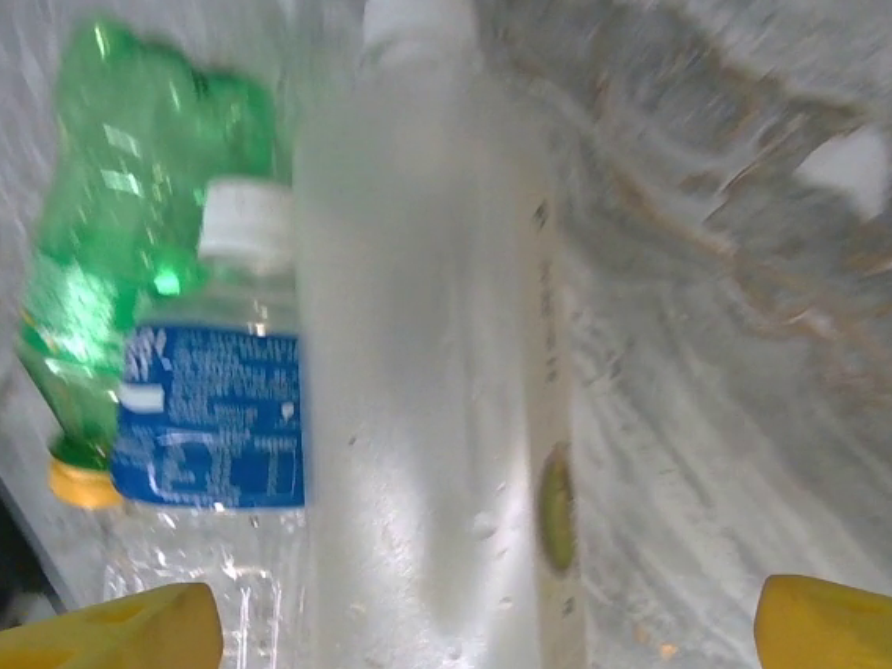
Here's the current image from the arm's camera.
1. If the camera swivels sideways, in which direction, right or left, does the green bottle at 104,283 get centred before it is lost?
left
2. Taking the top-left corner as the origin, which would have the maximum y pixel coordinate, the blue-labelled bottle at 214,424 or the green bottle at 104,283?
the blue-labelled bottle
